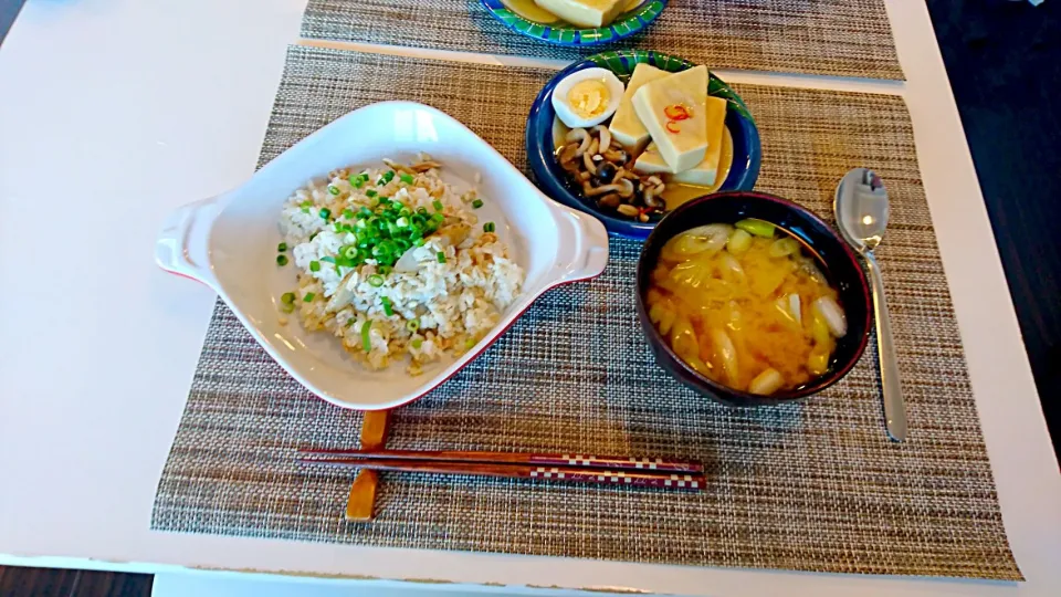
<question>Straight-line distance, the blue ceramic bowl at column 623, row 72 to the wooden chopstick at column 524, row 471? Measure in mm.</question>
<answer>263</answer>
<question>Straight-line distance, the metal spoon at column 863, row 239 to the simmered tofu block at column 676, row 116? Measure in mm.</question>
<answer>137</answer>
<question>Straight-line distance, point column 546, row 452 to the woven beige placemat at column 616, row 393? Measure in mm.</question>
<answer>52</answer>
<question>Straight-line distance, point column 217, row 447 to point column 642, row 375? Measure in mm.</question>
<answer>232</answer>
